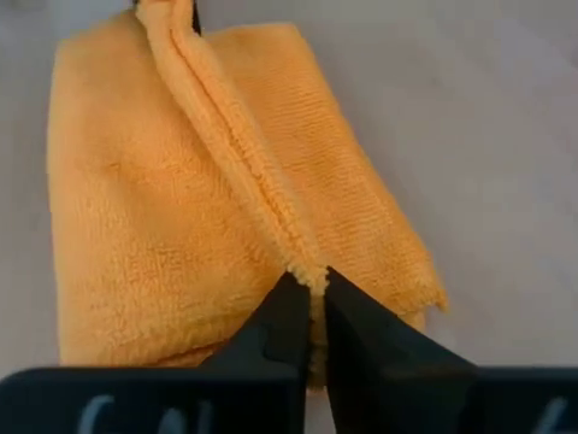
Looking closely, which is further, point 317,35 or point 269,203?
point 317,35

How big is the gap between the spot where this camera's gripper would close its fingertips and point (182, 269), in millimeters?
39

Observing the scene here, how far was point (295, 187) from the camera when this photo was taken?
13.2cm

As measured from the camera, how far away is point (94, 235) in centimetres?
11.4

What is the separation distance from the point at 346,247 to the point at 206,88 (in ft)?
0.228

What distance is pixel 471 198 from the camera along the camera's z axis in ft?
0.506

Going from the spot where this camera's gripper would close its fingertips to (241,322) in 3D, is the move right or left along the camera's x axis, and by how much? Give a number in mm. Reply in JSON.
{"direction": "left", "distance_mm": 22}

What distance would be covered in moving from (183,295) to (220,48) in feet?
0.358

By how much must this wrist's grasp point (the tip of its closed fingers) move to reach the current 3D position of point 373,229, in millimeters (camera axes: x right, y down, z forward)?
(19, -14, 20)

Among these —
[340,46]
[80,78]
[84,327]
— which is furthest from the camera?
[340,46]

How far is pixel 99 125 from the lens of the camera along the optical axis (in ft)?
0.444

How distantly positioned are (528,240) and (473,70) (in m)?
0.091

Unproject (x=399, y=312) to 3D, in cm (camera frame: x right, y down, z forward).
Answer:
(3.4, 2.9, 12.0)

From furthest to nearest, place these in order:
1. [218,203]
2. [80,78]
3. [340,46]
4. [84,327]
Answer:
[340,46]
[80,78]
[218,203]
[84,327]

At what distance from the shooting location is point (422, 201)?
6.03 inches

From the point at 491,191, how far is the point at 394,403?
0.127m

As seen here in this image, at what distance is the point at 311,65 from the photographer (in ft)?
0.535

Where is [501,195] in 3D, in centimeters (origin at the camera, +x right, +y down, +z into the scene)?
(8.4, -0.8, 15.5)

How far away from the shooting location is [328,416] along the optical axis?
116 millimetres

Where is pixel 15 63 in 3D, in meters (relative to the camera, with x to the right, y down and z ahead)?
(-0.135, -0.076, 0.189)

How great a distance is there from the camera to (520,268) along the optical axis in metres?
0.140

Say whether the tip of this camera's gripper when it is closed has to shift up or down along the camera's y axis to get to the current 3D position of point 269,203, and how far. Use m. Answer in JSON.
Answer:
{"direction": "up", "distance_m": 0.023}

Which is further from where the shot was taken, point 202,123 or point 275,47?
point 275,47

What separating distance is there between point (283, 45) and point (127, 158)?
0.085 meters

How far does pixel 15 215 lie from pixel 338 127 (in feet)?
0.423

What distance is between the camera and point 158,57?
0.138 metres

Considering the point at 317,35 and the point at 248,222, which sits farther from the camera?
the point at 317,35
